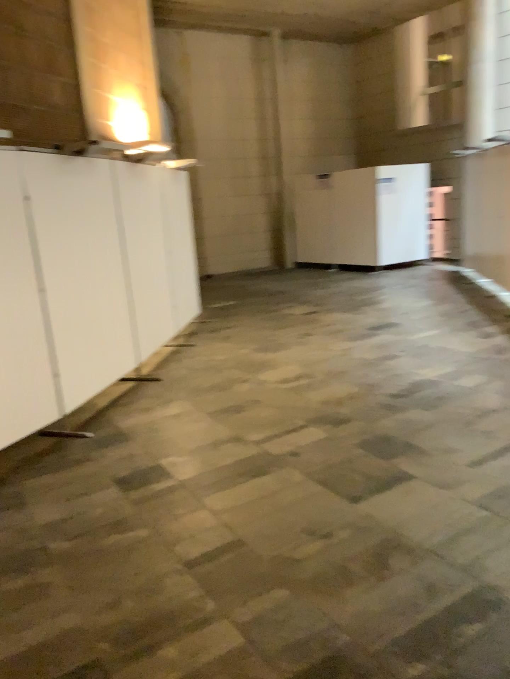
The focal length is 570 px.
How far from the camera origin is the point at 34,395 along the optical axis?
12.4ft

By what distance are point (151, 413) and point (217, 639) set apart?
241cm

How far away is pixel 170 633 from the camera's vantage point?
2.09 m

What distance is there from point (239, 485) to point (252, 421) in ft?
2.99

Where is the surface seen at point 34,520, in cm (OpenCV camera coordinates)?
(-115, 95, 294)

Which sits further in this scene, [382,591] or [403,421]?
[403,421]

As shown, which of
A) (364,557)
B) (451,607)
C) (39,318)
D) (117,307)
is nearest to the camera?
(451,607)

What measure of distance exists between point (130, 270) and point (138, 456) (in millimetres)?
1960

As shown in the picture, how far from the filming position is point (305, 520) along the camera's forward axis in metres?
2.76

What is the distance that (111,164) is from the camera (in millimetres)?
4668

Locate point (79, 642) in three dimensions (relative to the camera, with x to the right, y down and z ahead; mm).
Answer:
(-648, 1121, 2092)

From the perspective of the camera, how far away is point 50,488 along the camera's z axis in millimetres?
3266

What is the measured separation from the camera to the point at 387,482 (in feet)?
9.98

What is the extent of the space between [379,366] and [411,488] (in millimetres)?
2081

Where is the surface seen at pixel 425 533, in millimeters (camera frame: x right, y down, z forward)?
(766, 888, 2580)

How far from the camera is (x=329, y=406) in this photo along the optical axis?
4.20m

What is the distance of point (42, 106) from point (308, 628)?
4015mm

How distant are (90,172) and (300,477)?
2.82 m

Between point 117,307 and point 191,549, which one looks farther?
point 117,307

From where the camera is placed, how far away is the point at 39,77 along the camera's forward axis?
4246mm

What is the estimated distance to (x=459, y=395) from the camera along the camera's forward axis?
165 inches

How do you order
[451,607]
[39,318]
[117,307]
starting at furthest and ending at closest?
[117,307]
[39,318]
[451,607]

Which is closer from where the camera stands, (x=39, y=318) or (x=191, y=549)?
(x=191, y=549)
